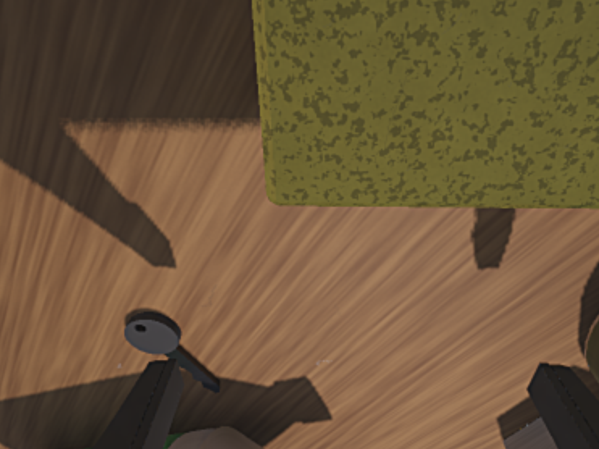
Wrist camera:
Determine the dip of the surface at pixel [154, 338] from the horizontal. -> ~1 degree.
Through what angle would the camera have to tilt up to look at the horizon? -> ~56 degrees.
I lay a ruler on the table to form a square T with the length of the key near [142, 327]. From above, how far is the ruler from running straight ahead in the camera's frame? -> ~70 degrees.
